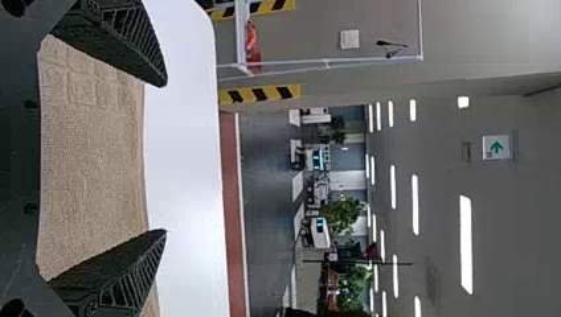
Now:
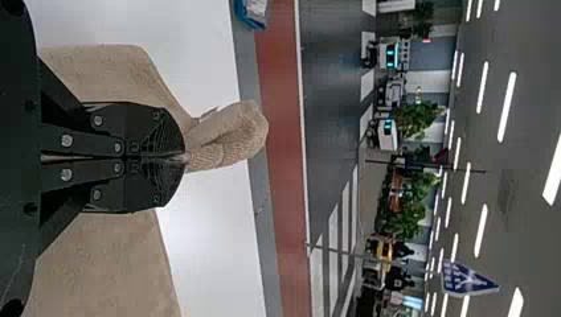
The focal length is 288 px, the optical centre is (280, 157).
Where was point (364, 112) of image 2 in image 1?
[297, 212]
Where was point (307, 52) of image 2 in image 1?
[246, 158]
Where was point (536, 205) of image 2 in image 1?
[459, 294]
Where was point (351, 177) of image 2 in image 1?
[290, 279]
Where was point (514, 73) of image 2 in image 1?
[415, 175]
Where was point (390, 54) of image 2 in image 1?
[316, 159]
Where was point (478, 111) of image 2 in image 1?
[393, 207]
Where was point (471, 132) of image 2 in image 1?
[391, 226]
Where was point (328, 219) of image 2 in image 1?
out of view
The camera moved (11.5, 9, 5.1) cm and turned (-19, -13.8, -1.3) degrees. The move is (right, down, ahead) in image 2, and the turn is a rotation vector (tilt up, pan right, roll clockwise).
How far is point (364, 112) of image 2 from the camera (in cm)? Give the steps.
Match in image 1: (297, 212)
Lens distortion: small
With the camera's turn undone = (297, 212) rotated by (19, 13.8, 1.3) degrees = (369, 117)
Shift in x = 369 - 364 = 5 px, too small to triangulate
Estimated depth ≈ 690.1 cm
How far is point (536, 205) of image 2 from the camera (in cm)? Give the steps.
Match in image 1: (459, 294)
Lens distortion: small
With the camera's turn undone = (459, 294) rotated by (19, 13.8, 1.3) degrees = (544, 209)
Shift in x = 544 - 536 = 8 px, too small to triangulate
Estimated depth ≈ 365.5 cm
